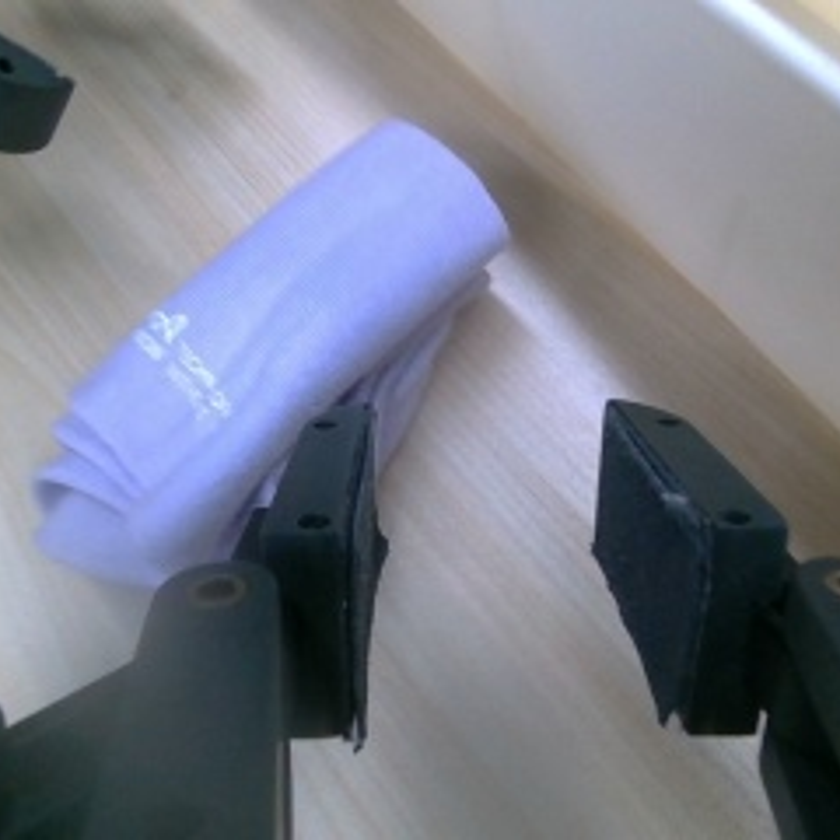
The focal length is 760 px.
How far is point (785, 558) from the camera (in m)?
0.073
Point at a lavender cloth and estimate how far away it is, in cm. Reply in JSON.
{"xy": [302, 327], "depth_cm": 13.3}
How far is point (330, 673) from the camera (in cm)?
7.3
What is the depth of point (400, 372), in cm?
14.8
